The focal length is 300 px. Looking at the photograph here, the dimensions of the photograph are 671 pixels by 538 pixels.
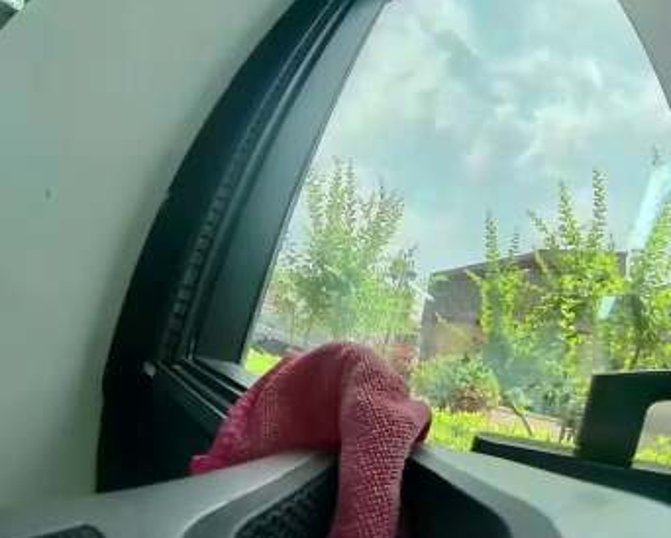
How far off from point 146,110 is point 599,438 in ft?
1.415

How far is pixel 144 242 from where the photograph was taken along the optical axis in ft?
0.920

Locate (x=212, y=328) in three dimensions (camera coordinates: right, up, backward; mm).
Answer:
(-126, -59, -293)

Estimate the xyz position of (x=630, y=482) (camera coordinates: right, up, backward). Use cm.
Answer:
(11.4, -8.2, -6.3)

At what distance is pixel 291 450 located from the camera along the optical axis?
92mm

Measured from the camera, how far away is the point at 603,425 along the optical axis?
83 millimetres

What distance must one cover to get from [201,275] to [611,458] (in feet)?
1.077

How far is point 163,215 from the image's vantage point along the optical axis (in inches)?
11.51

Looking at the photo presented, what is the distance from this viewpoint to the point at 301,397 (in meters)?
0.106

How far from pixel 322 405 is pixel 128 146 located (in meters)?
0.312

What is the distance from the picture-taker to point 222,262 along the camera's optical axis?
11.87 inches

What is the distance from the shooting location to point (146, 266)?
0.914ft

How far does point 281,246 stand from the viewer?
1.173 feet

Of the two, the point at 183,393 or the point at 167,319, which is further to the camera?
the point at 167,319

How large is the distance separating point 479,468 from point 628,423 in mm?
80

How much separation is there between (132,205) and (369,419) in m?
0.304

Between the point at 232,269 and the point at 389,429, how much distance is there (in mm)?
266

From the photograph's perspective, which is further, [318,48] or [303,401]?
[318,48]

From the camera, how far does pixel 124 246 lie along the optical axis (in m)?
0.267

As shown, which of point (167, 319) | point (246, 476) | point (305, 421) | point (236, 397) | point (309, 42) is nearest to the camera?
point (246, 476)

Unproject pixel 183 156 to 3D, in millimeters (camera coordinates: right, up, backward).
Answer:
(-167, 124, -307)

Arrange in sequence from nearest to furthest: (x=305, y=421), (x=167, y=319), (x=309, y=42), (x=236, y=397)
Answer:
(x=305, y=421) → (x=236, y=397) → (x=167, y=319) → (x=309, y=42)

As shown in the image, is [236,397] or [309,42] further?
[309,42]
